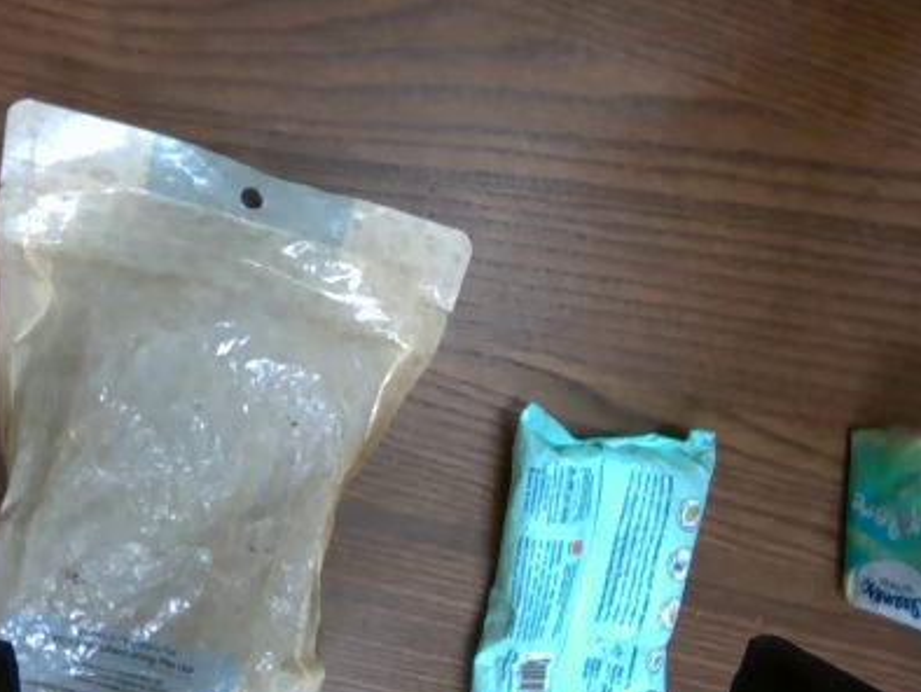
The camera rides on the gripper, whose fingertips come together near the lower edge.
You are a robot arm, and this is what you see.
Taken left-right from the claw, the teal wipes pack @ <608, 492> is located 9 centimetres right.
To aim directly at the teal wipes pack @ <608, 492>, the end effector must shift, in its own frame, down.
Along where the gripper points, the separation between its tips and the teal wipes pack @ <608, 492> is 16 centimetres.
